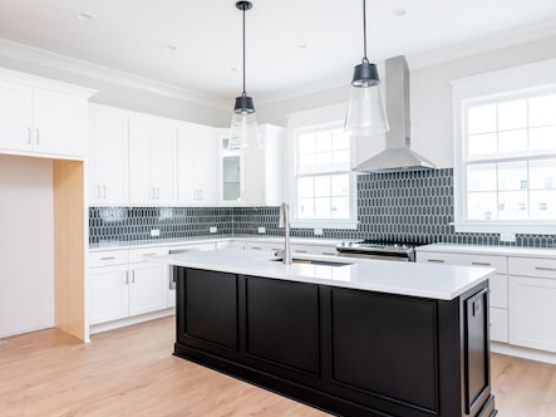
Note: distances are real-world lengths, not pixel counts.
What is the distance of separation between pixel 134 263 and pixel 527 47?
4500 mm

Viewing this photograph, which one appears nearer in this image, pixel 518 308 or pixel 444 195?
pixel 518 308

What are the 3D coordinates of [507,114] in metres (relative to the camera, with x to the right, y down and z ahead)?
(2.27, -0.93, 4.34)

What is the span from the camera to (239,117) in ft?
10.0

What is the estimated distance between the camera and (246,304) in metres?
3.15

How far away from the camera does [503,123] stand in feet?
14.3

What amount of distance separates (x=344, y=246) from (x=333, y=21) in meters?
2.24

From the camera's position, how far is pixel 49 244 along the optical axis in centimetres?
453

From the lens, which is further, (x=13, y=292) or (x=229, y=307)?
(x=13, y=292)

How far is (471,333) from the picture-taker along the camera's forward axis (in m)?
2.40

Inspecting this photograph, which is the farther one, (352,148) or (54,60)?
(352,148)

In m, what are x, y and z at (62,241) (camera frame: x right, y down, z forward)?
(-2.29, 0.35, 4.43)

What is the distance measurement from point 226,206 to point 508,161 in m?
3.61

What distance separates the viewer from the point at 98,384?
3.07 meters

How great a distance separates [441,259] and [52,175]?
4107mm

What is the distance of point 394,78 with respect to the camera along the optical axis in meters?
4.78

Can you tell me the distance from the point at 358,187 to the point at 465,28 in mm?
2055

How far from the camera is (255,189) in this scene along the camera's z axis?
588 cm

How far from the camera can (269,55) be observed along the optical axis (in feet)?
15.2

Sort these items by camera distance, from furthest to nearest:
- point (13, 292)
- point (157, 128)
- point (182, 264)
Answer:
point (157, 128)
point (13, 292)
point (182, 264)

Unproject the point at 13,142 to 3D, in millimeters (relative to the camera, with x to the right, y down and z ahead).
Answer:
(-2268, -564, 3563)

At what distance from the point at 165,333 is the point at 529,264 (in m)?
3.44

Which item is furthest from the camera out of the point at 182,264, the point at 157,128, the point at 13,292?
the point at 157,128
